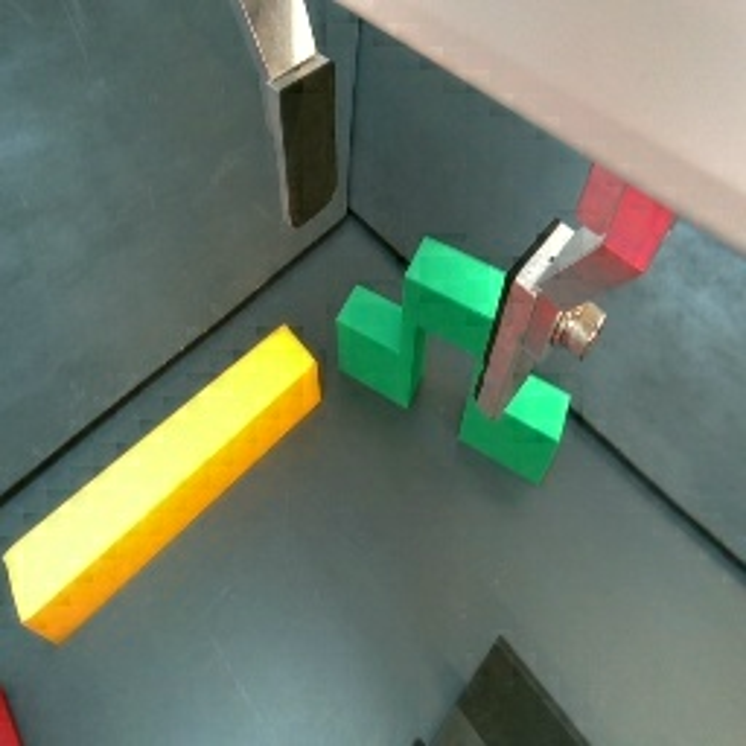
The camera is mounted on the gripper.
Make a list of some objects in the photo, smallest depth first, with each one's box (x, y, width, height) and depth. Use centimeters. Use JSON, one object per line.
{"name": "yellow rectangular block", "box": [3, 326, 318, 315], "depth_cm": 25.8}
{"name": "green bridge-shaped block", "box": [335, 239, 233, 245], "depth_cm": 25.9}

